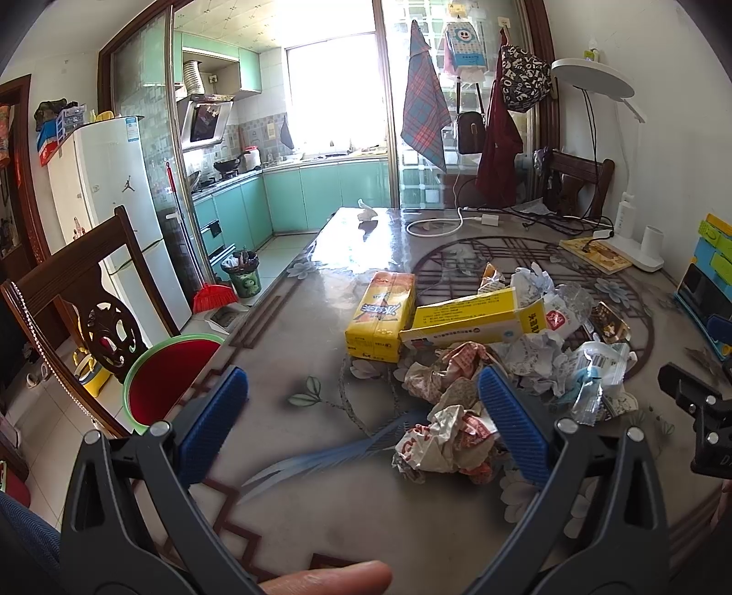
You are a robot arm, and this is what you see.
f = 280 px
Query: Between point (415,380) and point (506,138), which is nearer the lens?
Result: Weighing point (506,138) against point (415,380) for camera distance, the nearer is point (415,380).
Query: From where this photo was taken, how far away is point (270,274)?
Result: The scene depth at point (270,274) is 2.200 m.
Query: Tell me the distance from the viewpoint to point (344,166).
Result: The camera sees point (344,166) at a depth of 2.533 m.
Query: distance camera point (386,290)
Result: In this image, the depth of point (386,290) is roughly 0.346 m.
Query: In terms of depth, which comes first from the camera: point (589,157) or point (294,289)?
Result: Measured from the camera, the closer of point (589,157) and point (294,289) is point (294,289).
